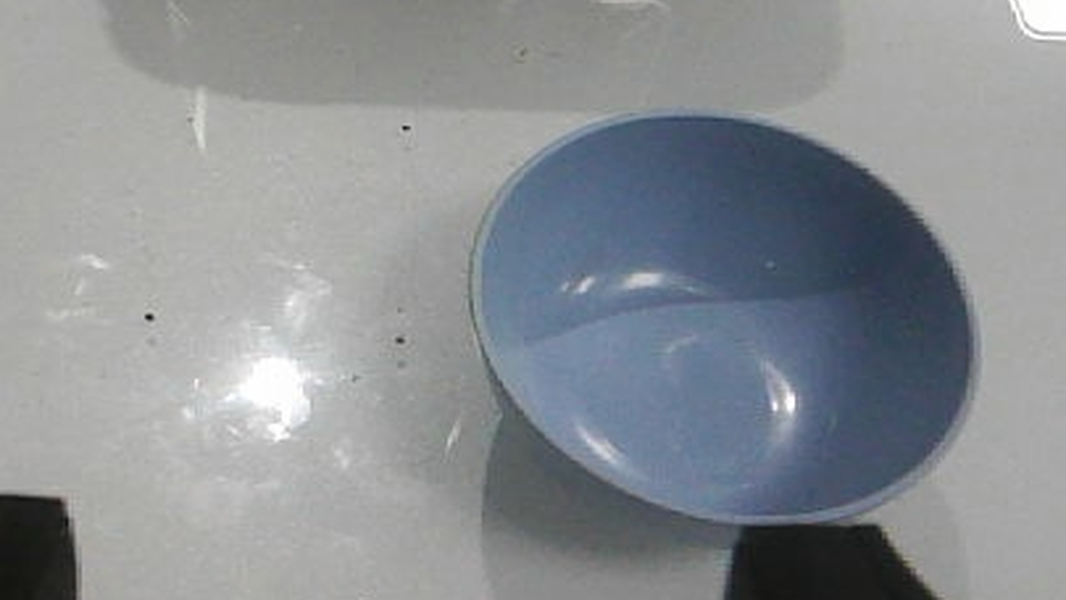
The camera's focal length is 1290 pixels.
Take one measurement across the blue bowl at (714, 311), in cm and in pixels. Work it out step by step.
True size: about 13.3 cm
Opposite edges: (481, 238), (968, 400)
Size in the image = sqrt((968 - 481)^2 + (400 - 238)^2) = 513 px
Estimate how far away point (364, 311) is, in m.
0.40
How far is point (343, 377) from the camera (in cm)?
39.0
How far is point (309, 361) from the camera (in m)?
0.39
